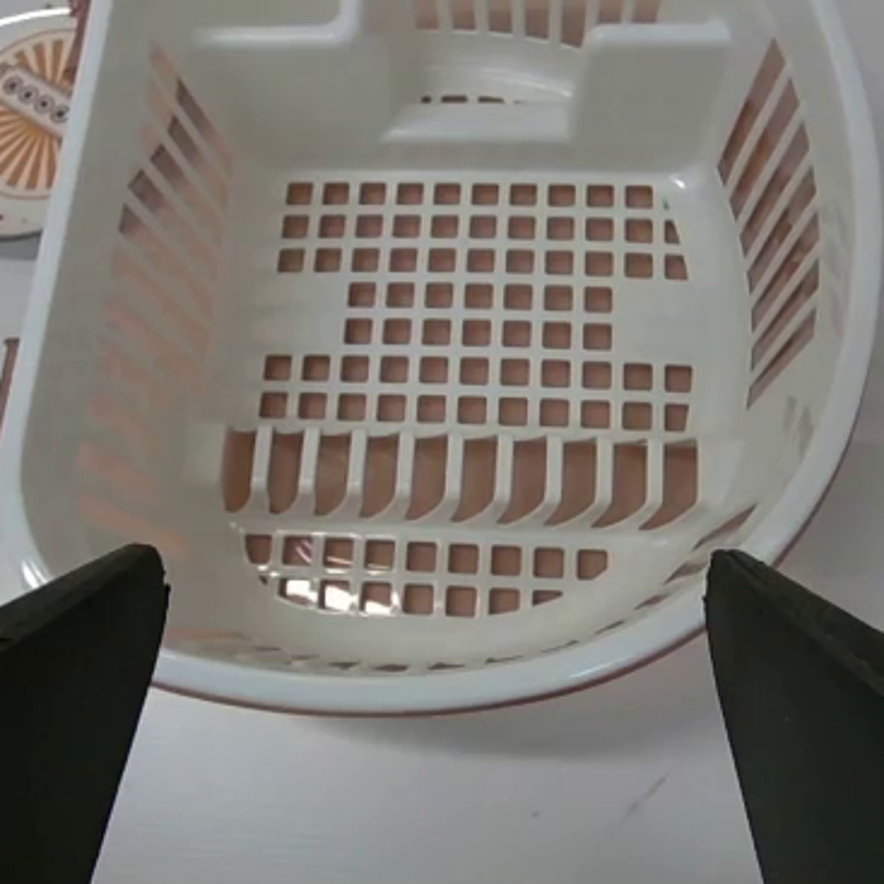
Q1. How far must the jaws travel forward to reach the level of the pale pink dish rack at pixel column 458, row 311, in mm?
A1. Roughly 312 mm ahead of the tips.

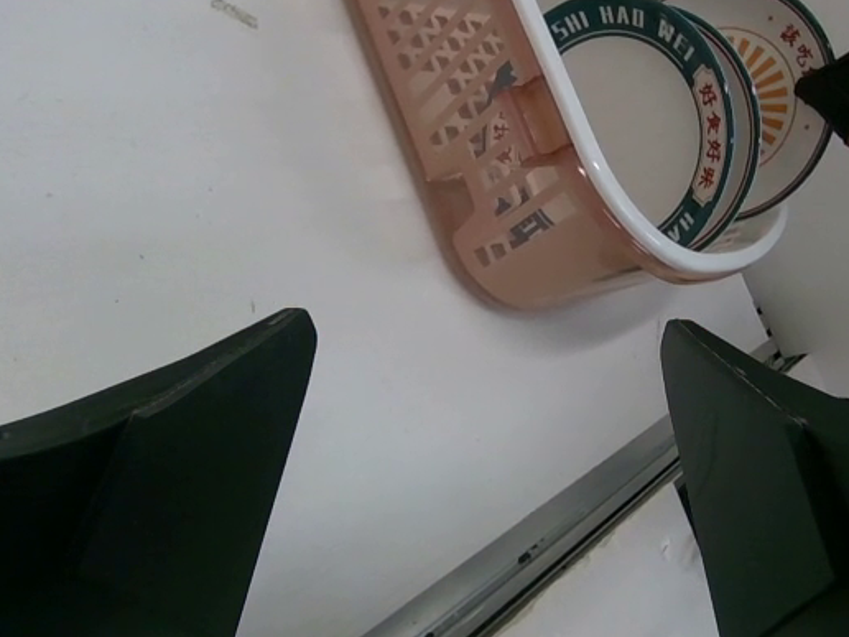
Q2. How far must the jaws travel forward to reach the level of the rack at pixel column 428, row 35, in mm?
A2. Roughly 309 mm ahead of the tips.

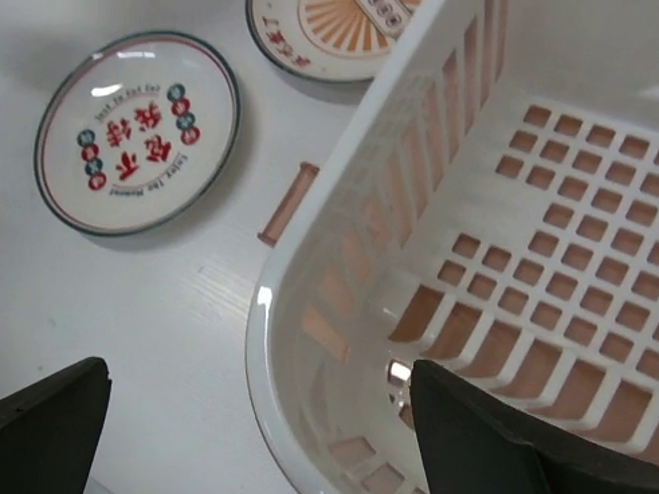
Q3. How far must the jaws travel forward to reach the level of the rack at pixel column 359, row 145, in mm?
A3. Roughly 122 mm ahead of the tips.

